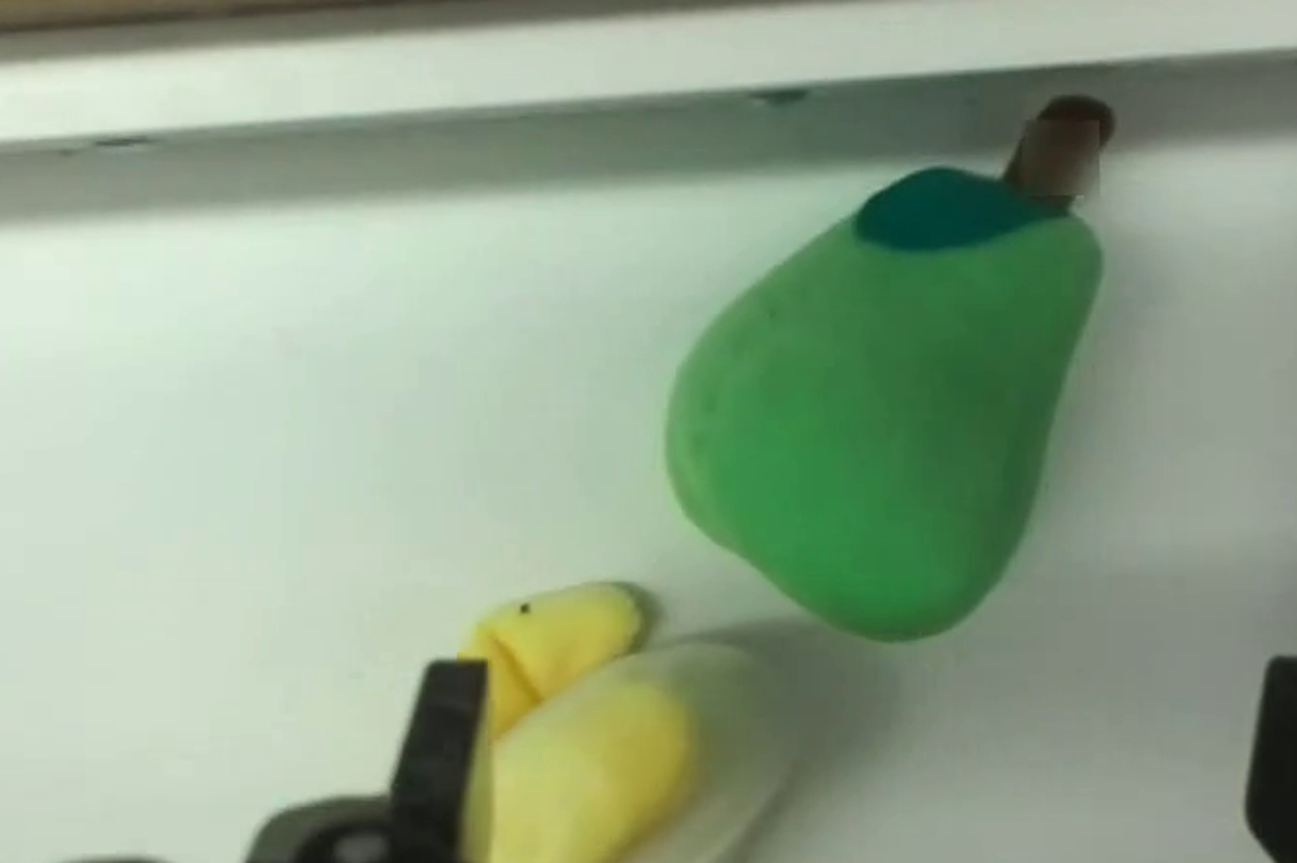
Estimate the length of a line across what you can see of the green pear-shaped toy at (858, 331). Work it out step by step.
Physical size: about 5.6 cm
Edges: (739, 296), (1064, 393)
Size in the image = sqrt((1064 - 739)^2 + (393 - 296)^2) = 339 px
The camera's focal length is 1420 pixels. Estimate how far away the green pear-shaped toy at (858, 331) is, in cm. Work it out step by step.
Depth = focal length * physical size / size in the image = 1420 * 5.6 / 339 = 23.5 cm
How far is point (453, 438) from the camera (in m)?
0.277
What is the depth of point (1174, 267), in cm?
26.4
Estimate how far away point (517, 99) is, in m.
0.170
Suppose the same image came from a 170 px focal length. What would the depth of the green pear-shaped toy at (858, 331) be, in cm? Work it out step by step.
Depth = focal length * physical size / size in the image = 170 * 5.6 / 339 = 2.8 cm
